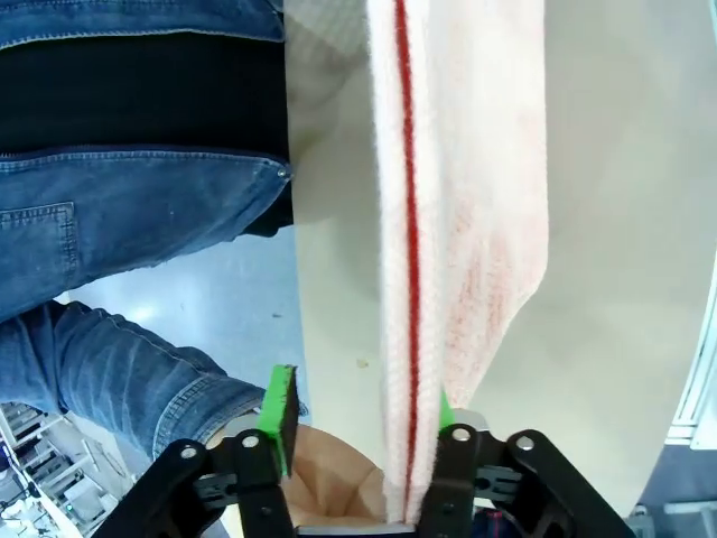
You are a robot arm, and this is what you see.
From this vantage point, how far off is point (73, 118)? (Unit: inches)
Roughly 11.0 inches from the viewpoint.
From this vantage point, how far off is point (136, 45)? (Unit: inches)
Roughly 12.4 inches from the viewpoint.
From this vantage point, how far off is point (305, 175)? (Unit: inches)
Roughly 22.4 inches from the viewpoint.
